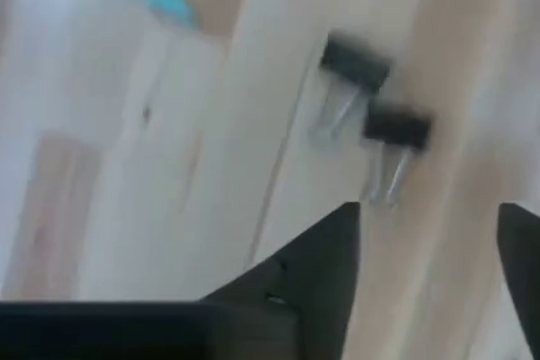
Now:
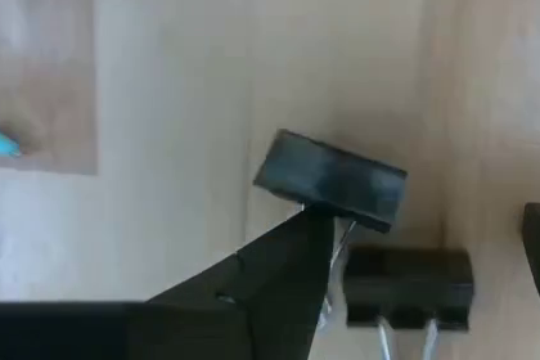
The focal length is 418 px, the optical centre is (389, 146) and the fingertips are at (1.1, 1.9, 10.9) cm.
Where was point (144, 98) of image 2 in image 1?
[268, 11]
